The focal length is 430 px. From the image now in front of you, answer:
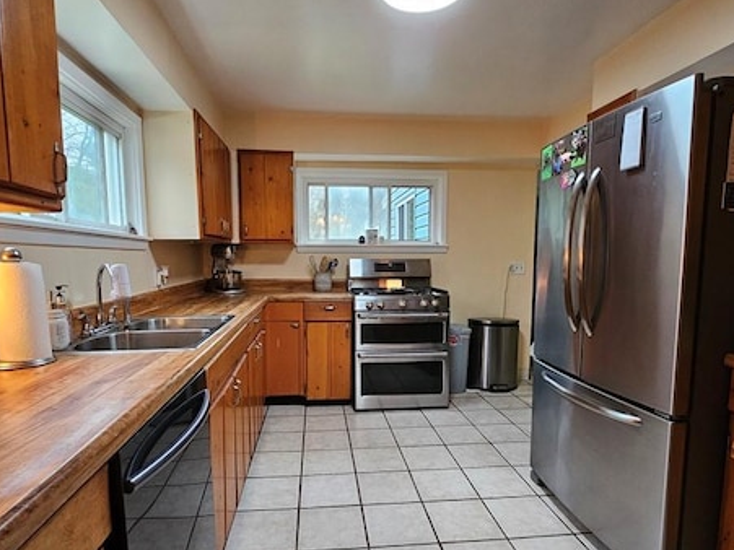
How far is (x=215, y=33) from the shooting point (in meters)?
2.42

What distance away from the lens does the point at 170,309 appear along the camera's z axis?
2.52 metres

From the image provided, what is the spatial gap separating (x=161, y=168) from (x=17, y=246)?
140 centimetres

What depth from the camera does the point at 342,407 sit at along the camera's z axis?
135 inches

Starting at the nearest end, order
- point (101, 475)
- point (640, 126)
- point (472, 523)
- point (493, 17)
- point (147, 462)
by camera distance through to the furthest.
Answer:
point (101, 475) → point (147, 462) → point (640, 126) → point (472, 523) → point (493, 17)

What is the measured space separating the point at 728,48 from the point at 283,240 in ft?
9.74

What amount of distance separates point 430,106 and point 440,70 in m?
0.66

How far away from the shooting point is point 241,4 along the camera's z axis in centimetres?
217

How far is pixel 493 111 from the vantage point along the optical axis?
3746mm

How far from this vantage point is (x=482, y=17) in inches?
91.2

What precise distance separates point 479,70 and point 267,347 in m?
2.47

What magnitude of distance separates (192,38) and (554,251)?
2.23 m

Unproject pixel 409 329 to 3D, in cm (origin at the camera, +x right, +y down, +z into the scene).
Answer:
(33, 44, 340)

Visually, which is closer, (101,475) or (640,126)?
(101,475)

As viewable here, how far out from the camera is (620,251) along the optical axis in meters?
1.65

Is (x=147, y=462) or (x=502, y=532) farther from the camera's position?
(x=502, y=532)

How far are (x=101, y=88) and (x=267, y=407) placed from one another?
2.39 m

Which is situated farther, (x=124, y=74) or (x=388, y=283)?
(x=388, y=283)

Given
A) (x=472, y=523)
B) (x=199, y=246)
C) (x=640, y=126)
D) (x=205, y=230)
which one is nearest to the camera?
(x=640, y=126)

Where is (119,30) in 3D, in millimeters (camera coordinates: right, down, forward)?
(-986, -963, 1760)

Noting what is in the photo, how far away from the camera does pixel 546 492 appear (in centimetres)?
217

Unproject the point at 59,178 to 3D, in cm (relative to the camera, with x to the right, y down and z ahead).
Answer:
(-86, -27, 120)

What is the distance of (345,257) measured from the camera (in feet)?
13.3
